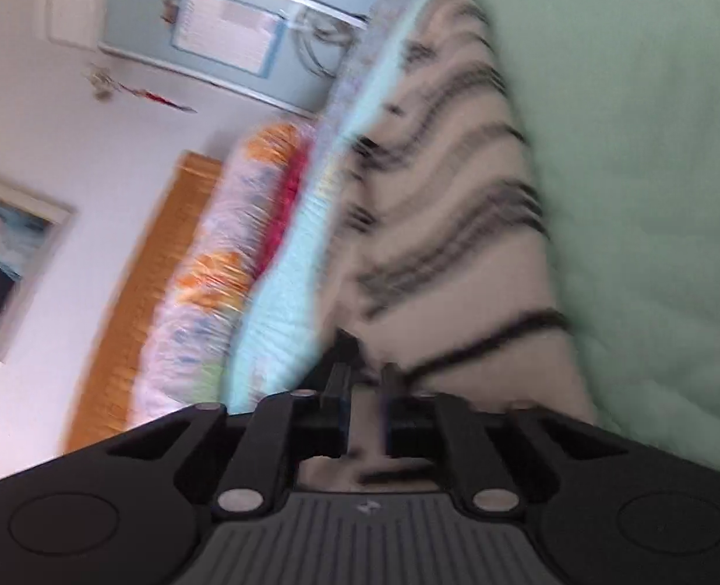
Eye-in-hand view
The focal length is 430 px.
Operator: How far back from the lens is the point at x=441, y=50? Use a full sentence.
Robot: In camera coordinates, the point at x=441, y=50 has a depth of 0.222 m.
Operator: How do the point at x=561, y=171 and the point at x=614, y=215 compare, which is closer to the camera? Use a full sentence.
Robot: Of the point at x=561, y=171 and the point at x=614, y=215, the one in front from the camera's view is the point at x=614, y=215.
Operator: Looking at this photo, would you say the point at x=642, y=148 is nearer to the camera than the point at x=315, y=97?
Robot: yes
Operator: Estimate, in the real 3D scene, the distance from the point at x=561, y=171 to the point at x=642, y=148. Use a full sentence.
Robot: The 3D distance between the point at x=561, y=171 and the point at x=642, y=148 comes to 0.036 m.
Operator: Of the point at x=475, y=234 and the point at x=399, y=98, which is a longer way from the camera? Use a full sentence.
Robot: When the point at x=475, y=234 and the point at x=399, y=98 are compared by camera distance, the farther is the point at x=399, y=98.
